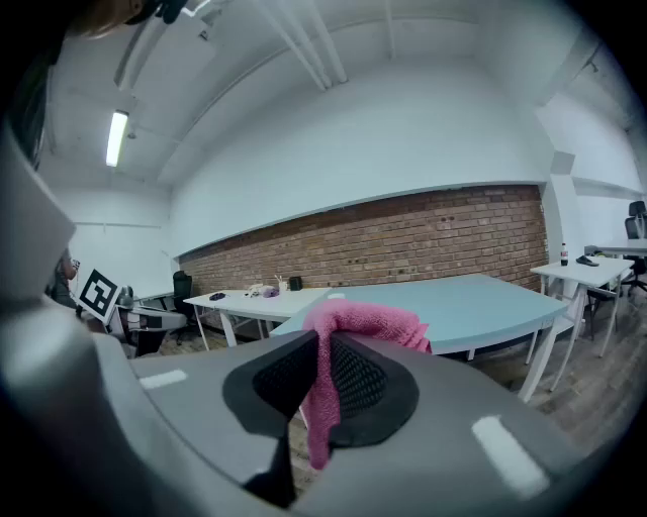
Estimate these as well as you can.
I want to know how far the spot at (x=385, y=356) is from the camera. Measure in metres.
0.068 m
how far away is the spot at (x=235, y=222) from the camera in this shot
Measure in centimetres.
158.4 cm
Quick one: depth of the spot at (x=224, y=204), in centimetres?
166.2 cm
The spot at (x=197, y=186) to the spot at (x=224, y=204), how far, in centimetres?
112.8 cm
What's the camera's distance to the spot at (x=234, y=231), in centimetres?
159.7 cm
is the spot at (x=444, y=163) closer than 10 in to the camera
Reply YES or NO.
NO
